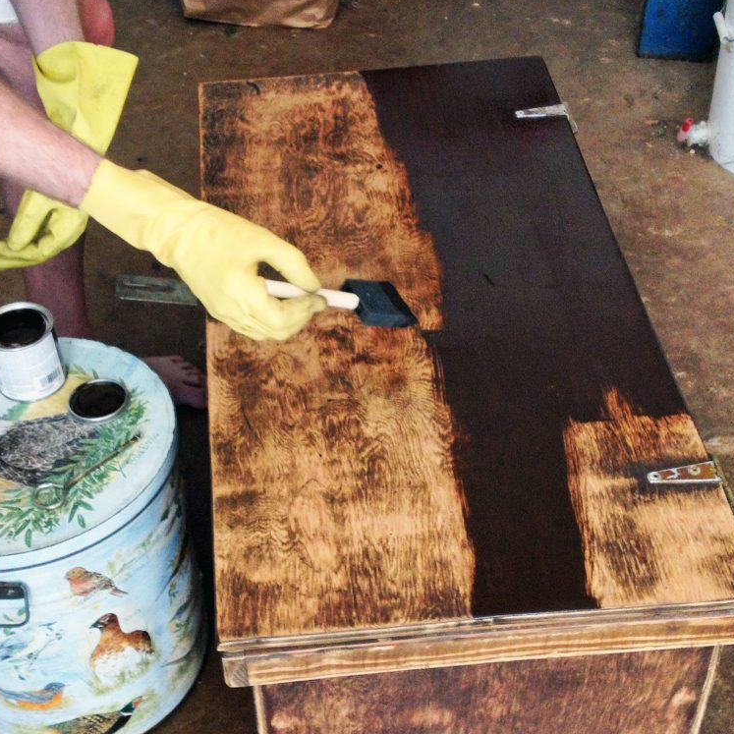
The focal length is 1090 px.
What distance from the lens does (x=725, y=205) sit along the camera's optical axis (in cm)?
252

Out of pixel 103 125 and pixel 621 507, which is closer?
pixel 621 507

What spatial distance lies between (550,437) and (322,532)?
1.01 feet

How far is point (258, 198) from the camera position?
5.63 ft

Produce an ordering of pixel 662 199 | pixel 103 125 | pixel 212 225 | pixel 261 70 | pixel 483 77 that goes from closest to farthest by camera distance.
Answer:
1. pixel 212 225
2. pixel 103 125
3. pixel 483 77
4. pixel 662 199
5. pixel 261 70

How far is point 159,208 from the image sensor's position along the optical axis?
1.36 metres

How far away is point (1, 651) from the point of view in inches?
52.8

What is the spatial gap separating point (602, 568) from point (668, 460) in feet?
0.62

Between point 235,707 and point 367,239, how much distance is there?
730mm

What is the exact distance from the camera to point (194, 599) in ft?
5.11

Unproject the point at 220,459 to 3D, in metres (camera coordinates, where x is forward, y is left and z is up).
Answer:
(1.30, 0.18, -0.11)

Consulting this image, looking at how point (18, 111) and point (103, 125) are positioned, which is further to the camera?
point (103, 125)

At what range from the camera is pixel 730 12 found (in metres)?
2.51

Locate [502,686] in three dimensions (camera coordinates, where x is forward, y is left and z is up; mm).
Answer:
(1239, -156, -366)

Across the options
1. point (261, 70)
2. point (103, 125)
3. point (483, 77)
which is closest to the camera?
point (103, 125)

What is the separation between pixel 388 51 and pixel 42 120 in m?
1.92

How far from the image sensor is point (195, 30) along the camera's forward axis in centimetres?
320

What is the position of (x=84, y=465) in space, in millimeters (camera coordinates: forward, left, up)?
(1339, 348, -121)

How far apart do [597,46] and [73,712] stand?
7.70ft

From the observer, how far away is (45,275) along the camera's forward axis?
1.90 m

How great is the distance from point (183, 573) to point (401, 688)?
1.34ft

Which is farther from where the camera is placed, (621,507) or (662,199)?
(662,199)

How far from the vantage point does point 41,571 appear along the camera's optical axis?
4.14 feet
